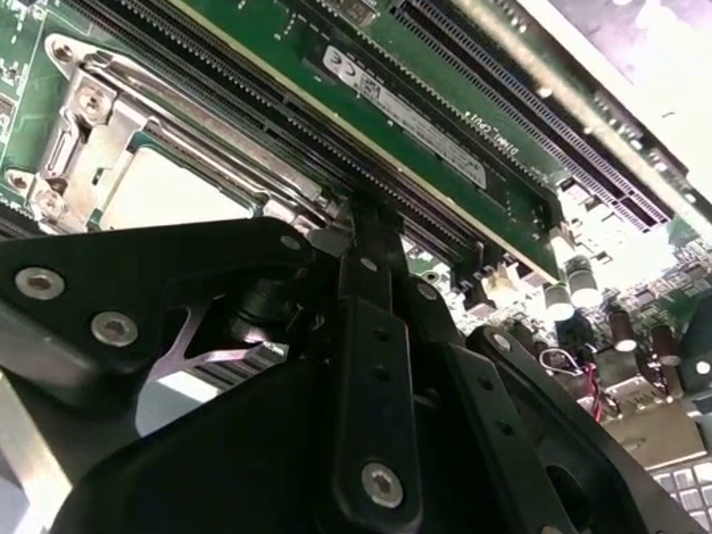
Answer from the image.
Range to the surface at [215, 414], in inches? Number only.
2.8
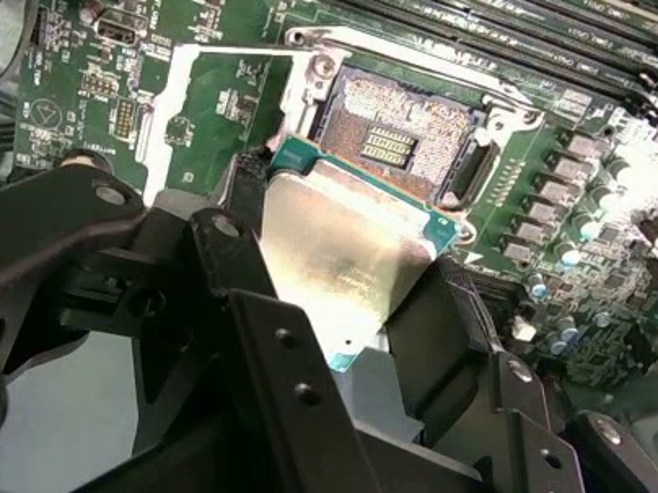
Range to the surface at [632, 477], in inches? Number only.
4.1
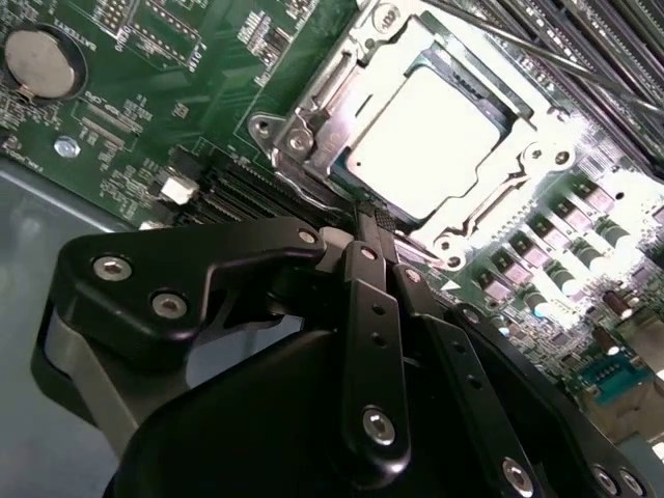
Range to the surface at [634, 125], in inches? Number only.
5.6
